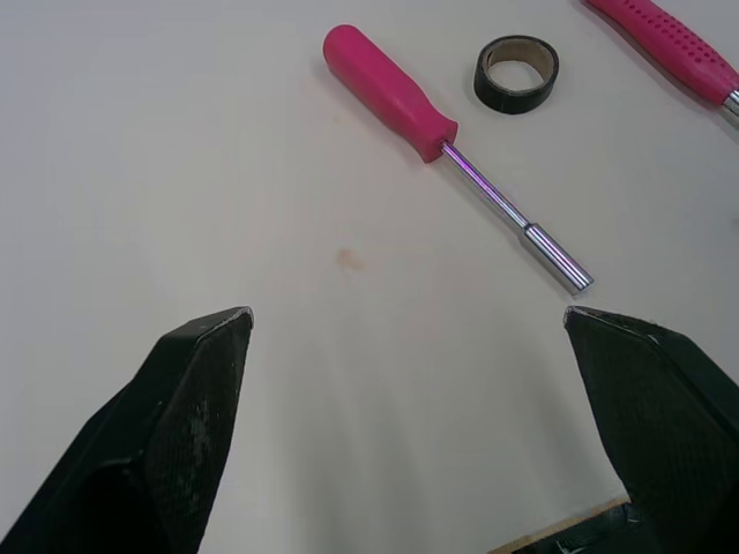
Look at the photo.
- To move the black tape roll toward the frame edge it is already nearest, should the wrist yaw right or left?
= left
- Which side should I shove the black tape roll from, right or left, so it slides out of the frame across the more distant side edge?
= right
